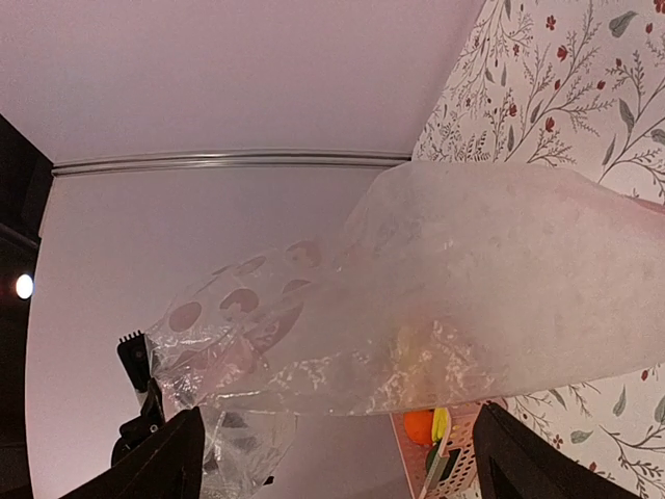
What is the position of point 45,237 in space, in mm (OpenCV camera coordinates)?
(-736, -26, 697)

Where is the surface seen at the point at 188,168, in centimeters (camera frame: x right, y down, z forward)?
(-34.9, -19.0, 79.1)

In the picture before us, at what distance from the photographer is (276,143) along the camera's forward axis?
30.25 inches

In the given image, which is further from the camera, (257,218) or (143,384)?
(257,218)

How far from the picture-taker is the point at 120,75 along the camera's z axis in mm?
514

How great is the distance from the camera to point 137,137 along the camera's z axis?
69.9 centimetres

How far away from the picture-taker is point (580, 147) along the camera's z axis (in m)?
0.25

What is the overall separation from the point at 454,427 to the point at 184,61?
0.67 meters

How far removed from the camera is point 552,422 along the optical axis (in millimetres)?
274

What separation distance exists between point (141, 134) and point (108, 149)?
0.399ft

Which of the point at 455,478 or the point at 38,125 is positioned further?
the point at 38,125

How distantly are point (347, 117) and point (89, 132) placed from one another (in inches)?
23.20

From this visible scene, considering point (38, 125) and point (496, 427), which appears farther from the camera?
point (38, 125)

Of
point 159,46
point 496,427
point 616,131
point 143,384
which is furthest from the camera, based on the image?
point 159,46

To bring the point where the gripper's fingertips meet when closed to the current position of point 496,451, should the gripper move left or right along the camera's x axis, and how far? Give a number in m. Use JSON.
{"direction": "right", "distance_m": 0.042}

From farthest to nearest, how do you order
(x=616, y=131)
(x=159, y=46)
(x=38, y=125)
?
(x=38, y=125)
(x=159, y=46)
(x=616, y=131)

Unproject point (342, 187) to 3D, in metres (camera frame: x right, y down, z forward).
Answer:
(0.020, -0.139, 0.810)

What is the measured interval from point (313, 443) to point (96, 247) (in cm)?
65.1

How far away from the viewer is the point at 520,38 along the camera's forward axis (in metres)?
0.32

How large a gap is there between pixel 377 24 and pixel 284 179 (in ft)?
1.40

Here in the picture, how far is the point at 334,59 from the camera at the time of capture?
0.54 metres

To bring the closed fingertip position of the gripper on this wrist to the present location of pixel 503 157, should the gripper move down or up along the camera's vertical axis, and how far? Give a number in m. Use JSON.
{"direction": "up", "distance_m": 0.162}

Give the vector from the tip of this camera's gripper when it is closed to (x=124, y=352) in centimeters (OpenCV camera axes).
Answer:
(-19.2, 4.3, 18.1)

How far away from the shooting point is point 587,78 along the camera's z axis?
0.23m

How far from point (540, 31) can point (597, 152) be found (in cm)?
15.3

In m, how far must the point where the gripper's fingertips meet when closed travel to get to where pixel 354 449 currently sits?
0.65

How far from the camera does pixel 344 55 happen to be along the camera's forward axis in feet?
1.73
